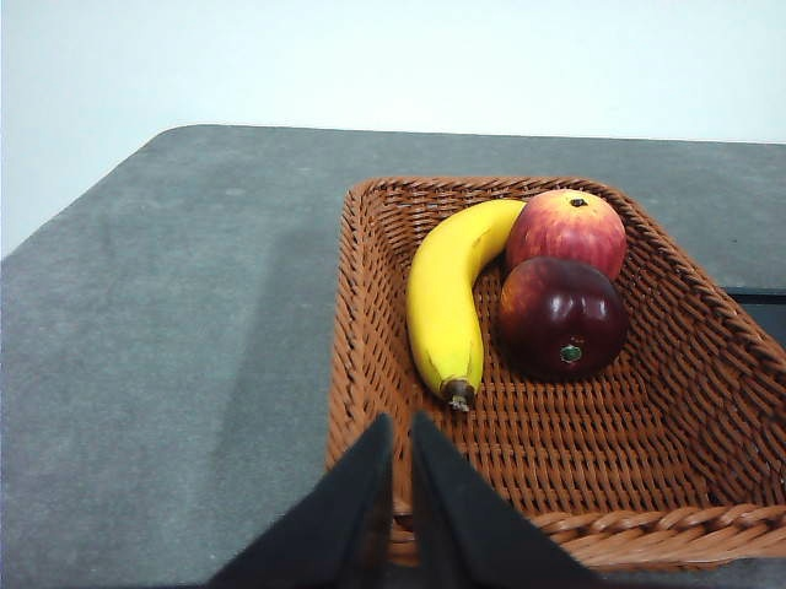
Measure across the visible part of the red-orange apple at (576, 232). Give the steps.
Actual span ≈ 6.5 cm
Edge pixels: (512, 227), (625, 236)
Span in pixels = √((625 - 512)² + (236 - 227)²) = 113 px
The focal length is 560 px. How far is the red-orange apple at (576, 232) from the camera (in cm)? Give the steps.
Distance from the camera = focal length × actual span / span in pixels = 560 × 6.5 / 113 = 32.2 cm
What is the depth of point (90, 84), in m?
0.655
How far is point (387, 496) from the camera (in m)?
0.104
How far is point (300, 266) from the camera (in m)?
0.408
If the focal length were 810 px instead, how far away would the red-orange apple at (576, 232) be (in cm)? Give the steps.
Distance from the camera = focal length × actual span / span in pixels = 810 × 6.5 / 113 = 46.6 cm
